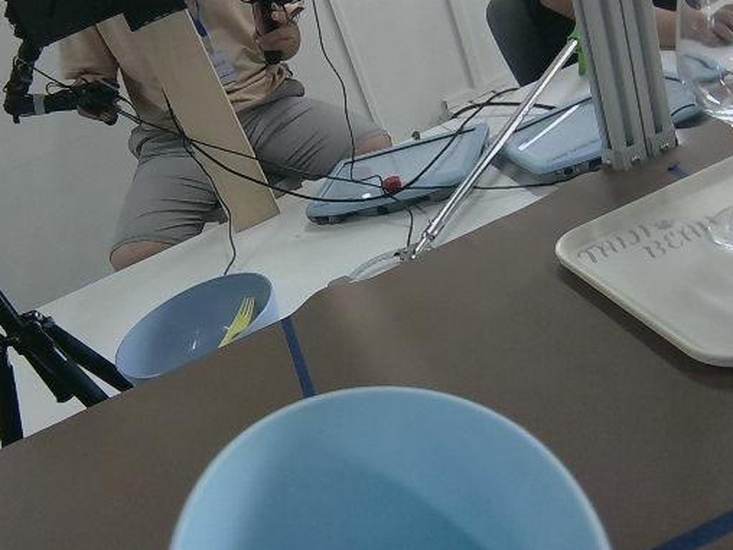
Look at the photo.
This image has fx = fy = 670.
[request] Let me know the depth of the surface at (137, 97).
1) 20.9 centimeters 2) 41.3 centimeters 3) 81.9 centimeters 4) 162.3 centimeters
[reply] 4)
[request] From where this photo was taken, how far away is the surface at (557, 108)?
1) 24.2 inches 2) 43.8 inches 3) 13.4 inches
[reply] 2)
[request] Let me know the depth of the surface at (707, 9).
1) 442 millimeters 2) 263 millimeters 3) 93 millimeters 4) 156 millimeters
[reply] 1)
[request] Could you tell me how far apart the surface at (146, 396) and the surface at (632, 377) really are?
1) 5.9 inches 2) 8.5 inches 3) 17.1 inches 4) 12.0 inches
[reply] 3)
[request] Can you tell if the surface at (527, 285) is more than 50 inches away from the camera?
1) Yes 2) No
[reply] 2)
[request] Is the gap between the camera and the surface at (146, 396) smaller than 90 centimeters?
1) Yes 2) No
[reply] 1)
